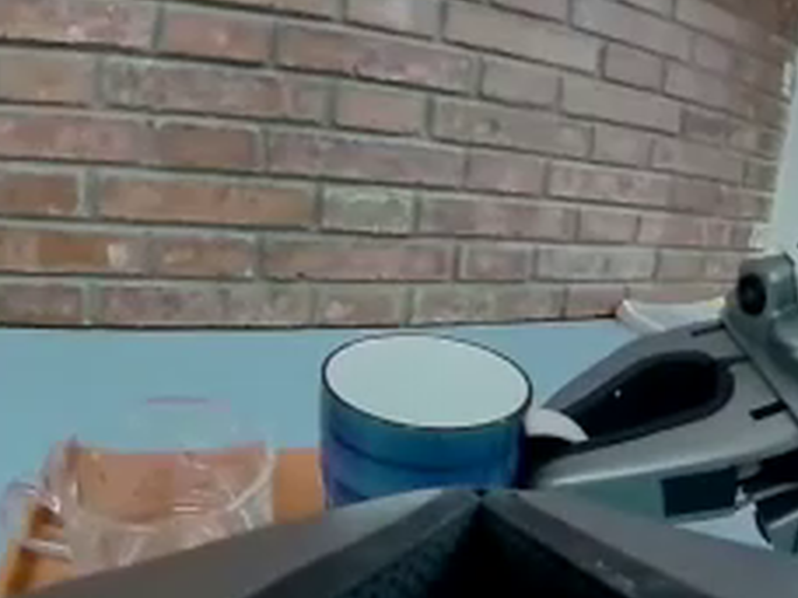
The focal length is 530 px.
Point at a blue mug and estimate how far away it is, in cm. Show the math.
Location: (421, 410)
Edges: (323, 425), (531, 399)
Size in pixels = sqrt((531 - 323)^2 + (425 - 399)^2) = 210 px
Actual size: about 7.0 cm
Depth = focal length * actual size / size in pixels = 530 * 7.0 / 210 = 17.7 cm
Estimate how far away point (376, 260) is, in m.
0.62
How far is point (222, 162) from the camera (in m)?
0.52
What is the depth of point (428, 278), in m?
0.65
